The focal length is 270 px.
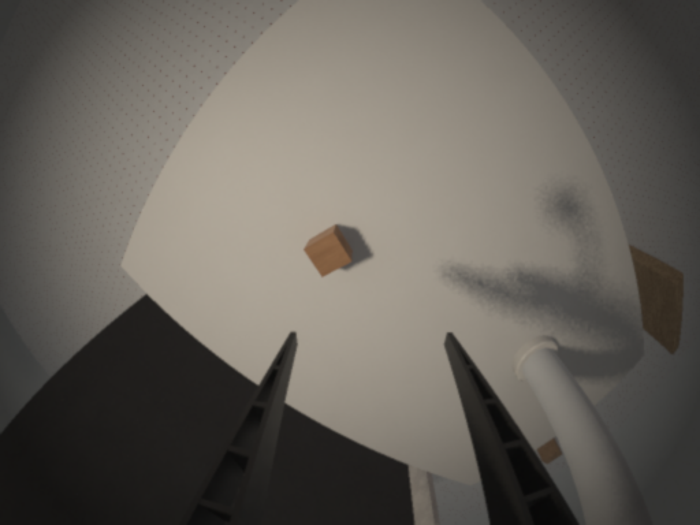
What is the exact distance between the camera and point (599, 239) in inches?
12.09

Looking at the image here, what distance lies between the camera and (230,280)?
34.9 centimetres

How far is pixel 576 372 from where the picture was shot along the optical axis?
0.409 meters

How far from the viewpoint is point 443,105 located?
0.860 feet

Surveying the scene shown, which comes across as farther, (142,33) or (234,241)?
(142,33)

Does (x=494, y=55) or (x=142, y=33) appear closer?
(x=494, y=55)

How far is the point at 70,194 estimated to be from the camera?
1057 mm

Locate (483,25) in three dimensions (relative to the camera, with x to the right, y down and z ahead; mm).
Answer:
(163, -290, 217)

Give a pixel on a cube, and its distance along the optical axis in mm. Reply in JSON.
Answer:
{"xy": [328, 250], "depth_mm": 289}

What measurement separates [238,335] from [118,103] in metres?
1.486

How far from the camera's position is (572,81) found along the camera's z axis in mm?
795

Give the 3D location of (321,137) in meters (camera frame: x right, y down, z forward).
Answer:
(-0.031, -0.139, 0.281)

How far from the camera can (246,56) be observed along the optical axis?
24.4cm

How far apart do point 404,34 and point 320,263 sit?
28.3cm

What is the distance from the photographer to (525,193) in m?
0.293

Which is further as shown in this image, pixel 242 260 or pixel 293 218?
pixel 242 260

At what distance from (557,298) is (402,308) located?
259 mm

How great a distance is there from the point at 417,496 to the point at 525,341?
1188 millimetres
